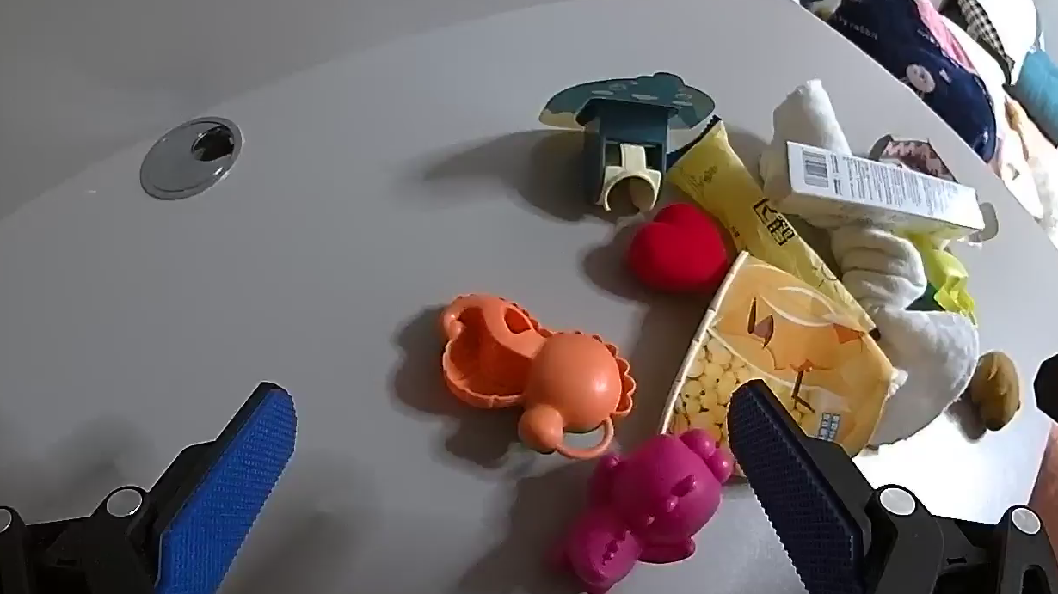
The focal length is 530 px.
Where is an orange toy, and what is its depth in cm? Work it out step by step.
Location: (572, 382)
Edge pixels: (446, 344), (622, 415)
Apparent size = sqrt((622 - 446)**2 + (415 - 344)**2) = 190 px
Real size ~ 7.0 cm
Distance = focal length * real size / apparent size = 530 * 7.0 / 190 = 19.5 cm
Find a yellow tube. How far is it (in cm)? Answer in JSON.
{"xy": [710, 172], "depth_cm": 25.0}
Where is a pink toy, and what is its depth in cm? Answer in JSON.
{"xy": [648, 499], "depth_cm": 14.6}
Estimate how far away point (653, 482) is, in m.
0.149
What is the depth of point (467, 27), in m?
0.350
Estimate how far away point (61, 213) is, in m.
0.222
